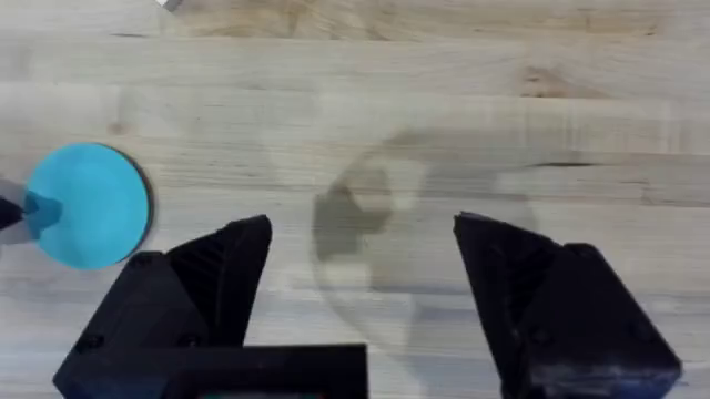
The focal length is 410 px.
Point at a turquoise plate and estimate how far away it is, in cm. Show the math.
Location: (90, 205)
Edges: (87, 143), (87, 268)
Span in pixels = 268 - 143 = 125 px
True span ≈ 11.5 cm
Depth = focal length × true span / span in pixels = 410 × 11.5 / 125 = 37.7 cm
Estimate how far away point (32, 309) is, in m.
0.384
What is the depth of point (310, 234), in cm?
36.9
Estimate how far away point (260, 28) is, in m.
0.360
